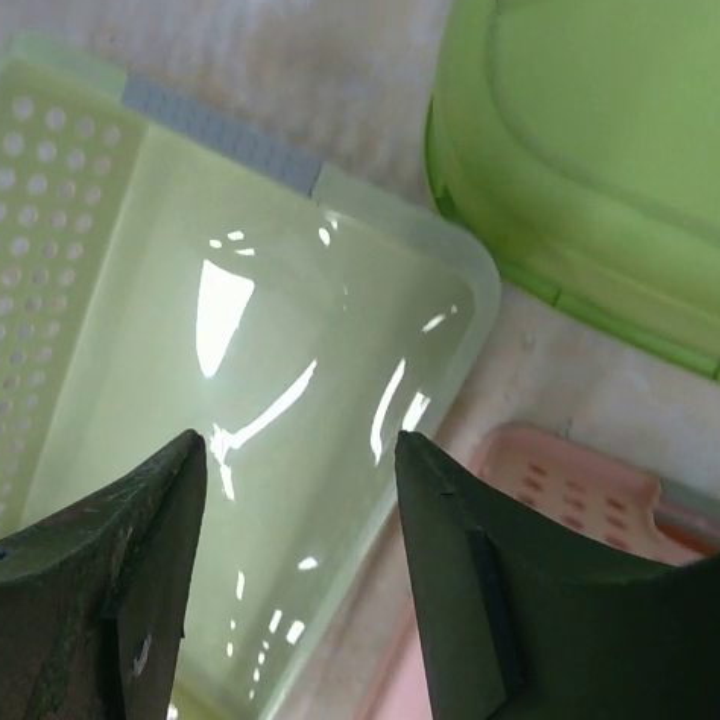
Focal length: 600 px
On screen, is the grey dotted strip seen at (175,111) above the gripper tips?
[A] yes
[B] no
A

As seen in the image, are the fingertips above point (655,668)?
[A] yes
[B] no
A

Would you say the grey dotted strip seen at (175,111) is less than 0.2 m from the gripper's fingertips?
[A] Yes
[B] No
A

